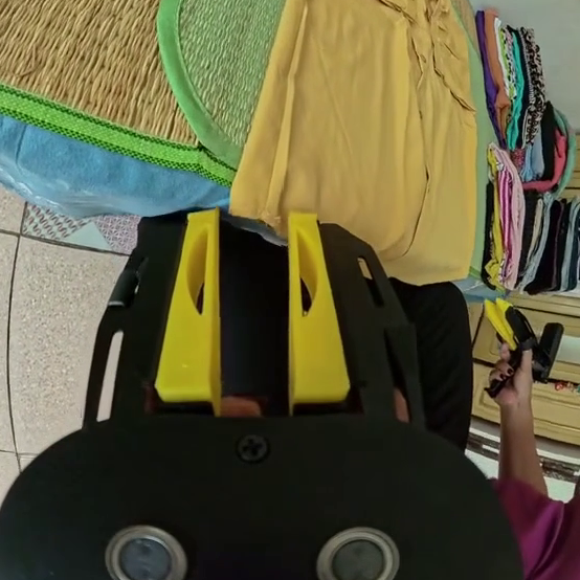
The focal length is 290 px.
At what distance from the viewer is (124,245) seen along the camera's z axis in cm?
71.9

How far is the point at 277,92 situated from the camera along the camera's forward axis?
0.645 ft

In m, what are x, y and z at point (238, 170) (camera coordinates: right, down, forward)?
(-0.036, -0.084, 0.193)

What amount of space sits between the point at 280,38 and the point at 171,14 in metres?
0.10

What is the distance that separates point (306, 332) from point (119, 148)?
0.520 feet

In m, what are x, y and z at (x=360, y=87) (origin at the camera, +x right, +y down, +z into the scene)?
(0.091, -0.230, 0.285)

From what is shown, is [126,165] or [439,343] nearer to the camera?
[126,165]

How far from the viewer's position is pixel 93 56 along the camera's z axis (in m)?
0.11

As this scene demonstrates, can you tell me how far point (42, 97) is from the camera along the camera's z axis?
0.10m

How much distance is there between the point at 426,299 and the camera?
600 mm

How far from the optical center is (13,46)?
0.08 metres

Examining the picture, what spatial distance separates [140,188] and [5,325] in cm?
74.5

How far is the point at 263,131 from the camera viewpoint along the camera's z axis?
195 mm

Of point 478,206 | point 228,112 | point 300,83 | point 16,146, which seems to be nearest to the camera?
point 16,146

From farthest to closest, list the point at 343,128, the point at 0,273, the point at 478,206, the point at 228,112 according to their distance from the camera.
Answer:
the point at 478,206, the point at 0,273, the point at 343,128, the point at 228,112

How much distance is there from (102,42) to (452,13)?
2.919ft

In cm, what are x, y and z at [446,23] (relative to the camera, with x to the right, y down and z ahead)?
(41.9, -60.7, 46.4)

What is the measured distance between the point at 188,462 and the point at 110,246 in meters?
0.81

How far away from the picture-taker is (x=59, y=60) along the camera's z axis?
0.10 m

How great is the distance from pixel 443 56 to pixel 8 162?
2.518 ft

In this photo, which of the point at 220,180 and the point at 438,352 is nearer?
the point at 220,180

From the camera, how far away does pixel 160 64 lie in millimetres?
143

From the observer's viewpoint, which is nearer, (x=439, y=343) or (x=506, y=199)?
(x=439, y=343)
